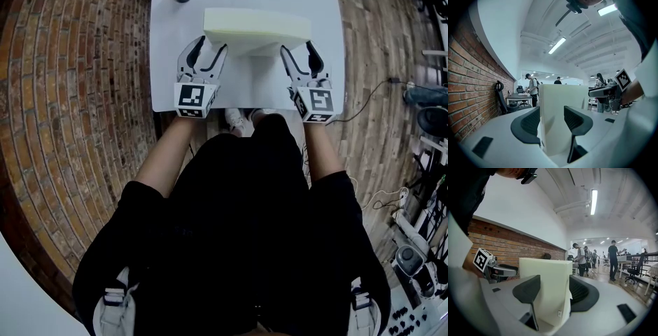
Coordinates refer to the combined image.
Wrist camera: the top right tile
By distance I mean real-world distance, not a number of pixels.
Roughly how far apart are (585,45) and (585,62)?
2.473 metres

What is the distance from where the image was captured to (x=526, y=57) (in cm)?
278.4

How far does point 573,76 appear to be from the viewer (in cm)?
535.3

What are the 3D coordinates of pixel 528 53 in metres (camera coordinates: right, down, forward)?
(-1.504, -1.865, 2.613)

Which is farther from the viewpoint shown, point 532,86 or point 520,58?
point 520,58

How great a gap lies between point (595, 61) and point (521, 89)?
6.655 meters

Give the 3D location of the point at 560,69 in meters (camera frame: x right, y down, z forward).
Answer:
(0.706, -1.252, 4.269)

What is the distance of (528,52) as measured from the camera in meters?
2.533

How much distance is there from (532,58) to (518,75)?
1.450m

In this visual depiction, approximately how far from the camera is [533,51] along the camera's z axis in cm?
269.1

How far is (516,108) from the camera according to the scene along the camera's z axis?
0.839 feet

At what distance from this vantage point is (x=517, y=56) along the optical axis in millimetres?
1679

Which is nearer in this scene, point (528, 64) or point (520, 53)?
point (520, 53)

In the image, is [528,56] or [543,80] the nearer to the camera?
[528,56]

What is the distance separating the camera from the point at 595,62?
3.894 m

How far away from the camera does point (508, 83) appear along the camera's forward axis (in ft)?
4.628

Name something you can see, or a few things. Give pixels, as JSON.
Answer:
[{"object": "block", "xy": [559, 108]}]

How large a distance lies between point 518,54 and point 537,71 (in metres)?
1.616
